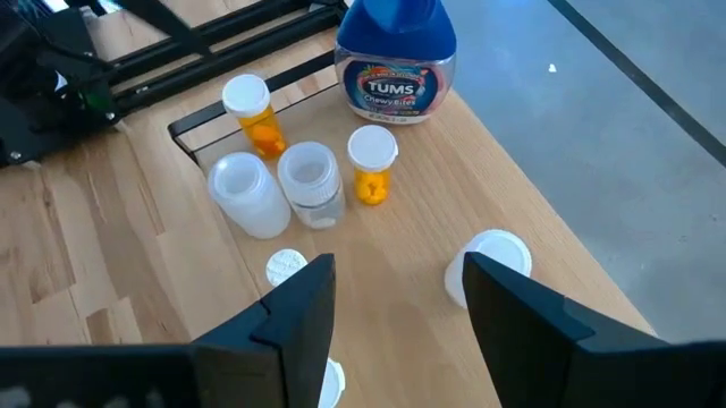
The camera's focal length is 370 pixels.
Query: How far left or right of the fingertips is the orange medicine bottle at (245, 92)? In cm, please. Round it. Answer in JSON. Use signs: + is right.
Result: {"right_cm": -8}
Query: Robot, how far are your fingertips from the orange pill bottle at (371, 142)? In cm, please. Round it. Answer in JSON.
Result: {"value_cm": 11}
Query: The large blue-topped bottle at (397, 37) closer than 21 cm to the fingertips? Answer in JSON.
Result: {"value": true}
